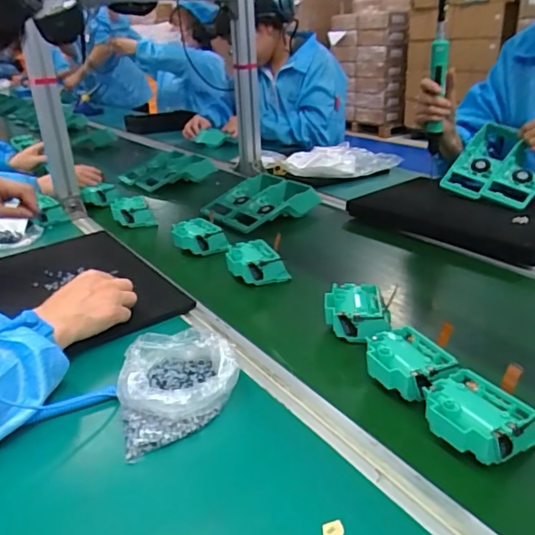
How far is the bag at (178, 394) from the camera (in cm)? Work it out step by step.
Endpoints: (143, 333), (143, 455)
Physical span ≈ 11.6 cm
Span in pixels = 455 - 333 = 122 px
Focal length ≈ 510 px
Distance = focal length · physical span / span in pixels = 510 · 11.6 / 122 = 48.5 cm
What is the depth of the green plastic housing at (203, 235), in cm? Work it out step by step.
Endpoints: (172, 237), (226, 237)
Physical span ≈ 9.1 cm
Span in pixels = 226 - 172 = 54 px
Distance = focal length · physical span / span in pixels = 510 · 9.1 / 54 = 85.9 cm
